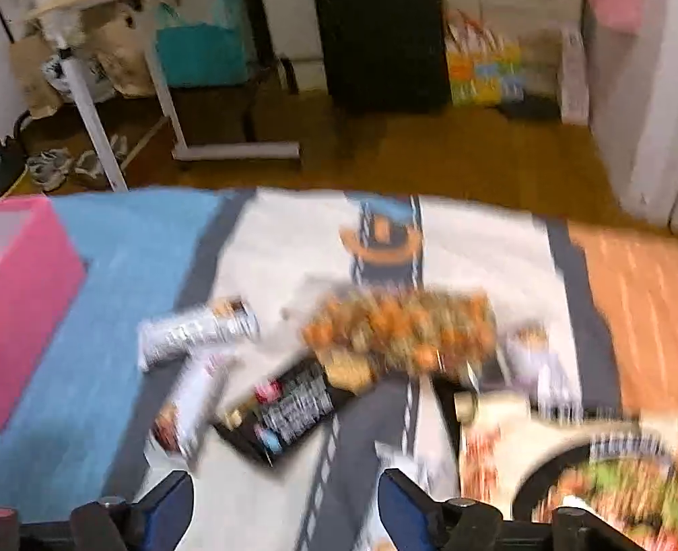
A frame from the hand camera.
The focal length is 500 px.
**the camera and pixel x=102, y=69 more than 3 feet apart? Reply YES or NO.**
YES

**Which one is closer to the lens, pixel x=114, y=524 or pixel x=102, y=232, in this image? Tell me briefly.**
Of pixel x=114, y=524 and pixel x=102, y=232, the camera is closer to pixel x=114, y=524.

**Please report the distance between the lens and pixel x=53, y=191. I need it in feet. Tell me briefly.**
From where the picture was taken, pixel x=53, y=191 is about 4.8 feet away.

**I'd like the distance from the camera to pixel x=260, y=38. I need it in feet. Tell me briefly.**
The distance from the camera to pixel x=260, y=38 is 5.2 feet.

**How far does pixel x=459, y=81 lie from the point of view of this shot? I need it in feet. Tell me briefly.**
Along the camera's viewing axis, pixel x=459, y=81 is 4.9 feet out.

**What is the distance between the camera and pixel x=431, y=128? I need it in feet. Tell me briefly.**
Looking through the camera, pixel x=431, y=128 is about 4.8 feet away.

